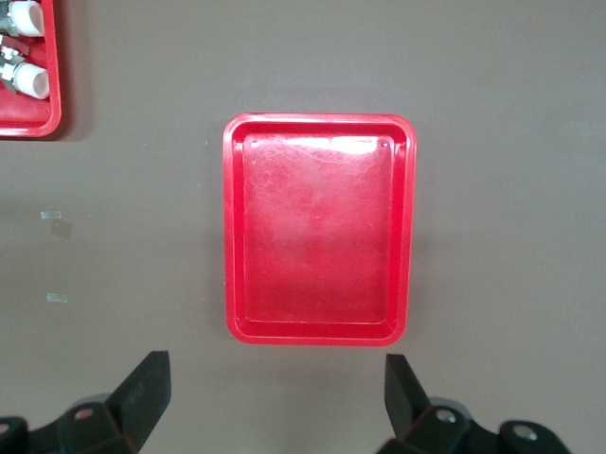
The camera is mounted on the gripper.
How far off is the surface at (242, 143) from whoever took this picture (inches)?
21 inches
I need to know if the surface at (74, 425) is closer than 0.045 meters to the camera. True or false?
false
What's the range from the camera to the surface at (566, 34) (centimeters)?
50 centimeters
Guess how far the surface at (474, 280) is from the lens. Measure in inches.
22 inches
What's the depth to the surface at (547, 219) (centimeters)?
54 centimeters
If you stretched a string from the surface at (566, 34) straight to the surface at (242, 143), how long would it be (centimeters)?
47 centimeters
